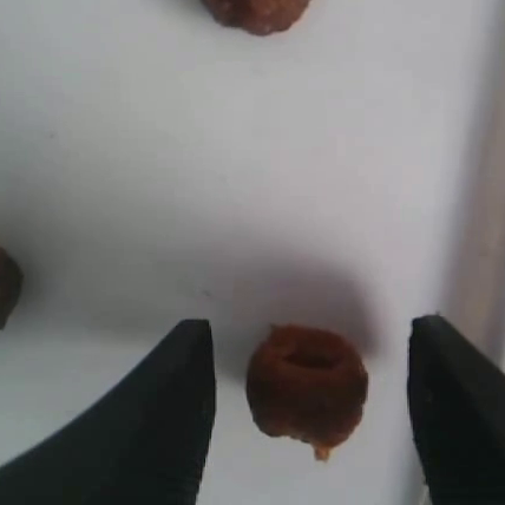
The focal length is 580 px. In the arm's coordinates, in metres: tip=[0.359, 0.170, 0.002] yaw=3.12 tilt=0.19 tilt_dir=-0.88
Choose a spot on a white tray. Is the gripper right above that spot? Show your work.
White tray: at (356, 174)
Spot straight below the gripper: (315, 355)
Gap right in the image ≈ 0.007 m
Gap up in the image ≈ 0.036 m
Image right, in the arm's axes = (cos(yaw), sin(yaw)) = (cos(3.12), sin(3.12)) = (-1.000, 0.022)
Image up, in the arm's axes = (-sin(yaw), cos(yaw)) = (-0.022, -1.000)
Move = gap right × image right + gap up × image up = 0.007 × (-1.000, 0.022) + 0.036 × (-0.022, -1.000) = (-0.008, -0.036) m
Goal = tip + move = (0.359, 0.170) + (-0.008, -0.036) = (0.351, 0.134) m
Distance to move = √((-0.008)² + (-0.036)²) = 0.037 m
Lined up (within 0.02 m)? 0.037 ≥ 0.02, so no
